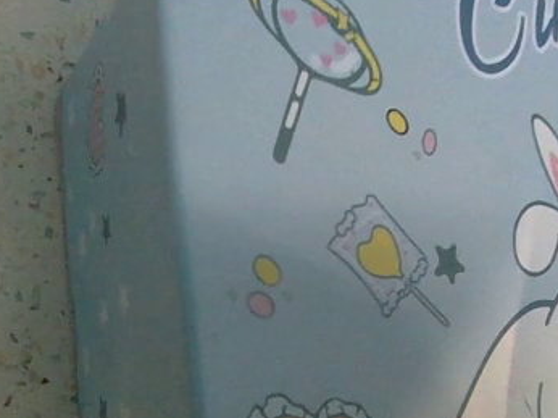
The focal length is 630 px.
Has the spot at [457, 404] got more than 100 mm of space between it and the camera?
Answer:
no
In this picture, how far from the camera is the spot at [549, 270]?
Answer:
roughly 101 mm
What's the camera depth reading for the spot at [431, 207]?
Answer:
roughly 89 mm
